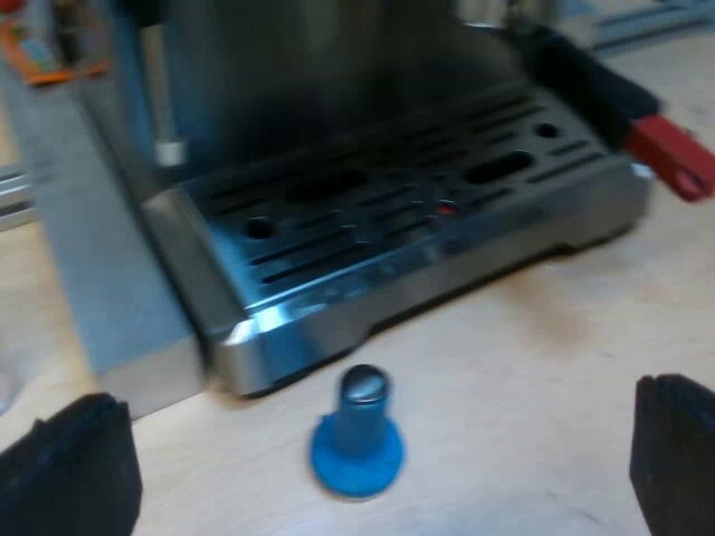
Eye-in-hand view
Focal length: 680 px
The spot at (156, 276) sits 14.8 in from the camera.
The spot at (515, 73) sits 20.4 in from the camera.
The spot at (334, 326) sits 14.9 in from the camera.
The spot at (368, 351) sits 16.3 in from the camera.
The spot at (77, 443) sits 3.8 in from the camera.
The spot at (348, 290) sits 14.8 in from the camera.
